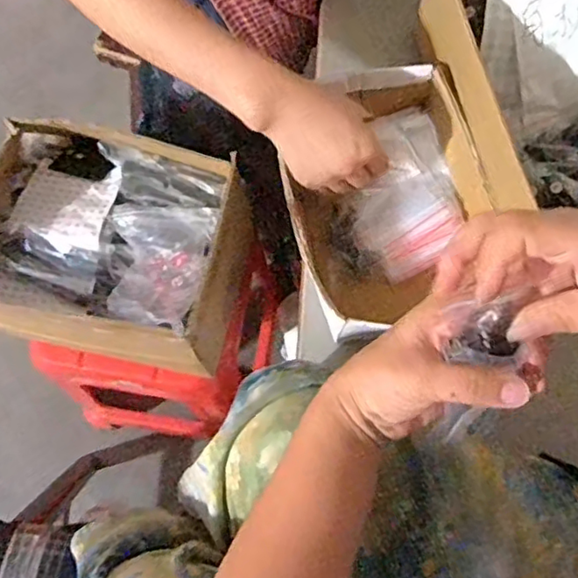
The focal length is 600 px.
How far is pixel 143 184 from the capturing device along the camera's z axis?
0.788m

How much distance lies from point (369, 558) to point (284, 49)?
60.5 cm

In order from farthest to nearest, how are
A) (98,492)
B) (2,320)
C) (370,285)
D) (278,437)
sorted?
(98,492), (2,320), (370,285), (278,437)

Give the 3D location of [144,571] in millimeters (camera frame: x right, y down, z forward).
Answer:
(-93, 183, 394)

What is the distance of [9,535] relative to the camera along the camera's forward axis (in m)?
0.792

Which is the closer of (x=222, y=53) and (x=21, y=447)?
(x=222, y=53)

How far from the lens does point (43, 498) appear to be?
3.809 ft

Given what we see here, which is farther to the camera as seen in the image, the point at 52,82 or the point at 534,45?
the point at 52,82

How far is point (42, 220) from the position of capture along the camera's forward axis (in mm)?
765

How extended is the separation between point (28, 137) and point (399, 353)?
72.0cm

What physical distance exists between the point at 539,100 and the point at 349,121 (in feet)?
0.751

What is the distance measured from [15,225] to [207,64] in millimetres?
393

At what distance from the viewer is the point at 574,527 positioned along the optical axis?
440 mm

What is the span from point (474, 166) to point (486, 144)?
31 mm

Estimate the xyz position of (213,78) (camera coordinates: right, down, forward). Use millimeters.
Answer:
(-63, -176, 505)

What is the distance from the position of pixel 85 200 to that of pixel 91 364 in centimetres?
27.5

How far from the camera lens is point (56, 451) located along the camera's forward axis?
1.720 meters

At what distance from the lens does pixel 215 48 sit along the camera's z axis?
503 millimetres

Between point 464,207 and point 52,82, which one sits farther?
point 52,82

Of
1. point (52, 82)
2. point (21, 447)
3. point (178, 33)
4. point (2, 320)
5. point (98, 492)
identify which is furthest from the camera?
point (52, 82)

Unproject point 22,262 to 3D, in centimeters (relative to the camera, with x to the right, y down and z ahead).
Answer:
(-32.4, -3.2, 73.6)

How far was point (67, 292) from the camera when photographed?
73.7 cm

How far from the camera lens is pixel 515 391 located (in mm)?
321
